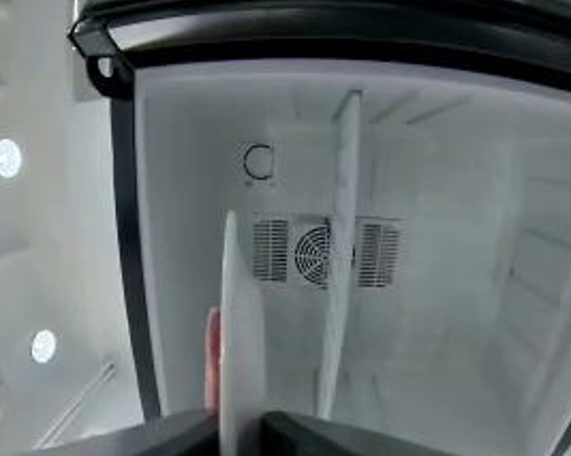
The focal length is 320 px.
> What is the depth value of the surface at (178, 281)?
I'd say 11.5 inches.
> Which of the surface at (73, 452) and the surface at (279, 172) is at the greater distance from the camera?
The surface at (279, 172) is further.
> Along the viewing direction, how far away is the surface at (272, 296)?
Roughly 18.0 inches.
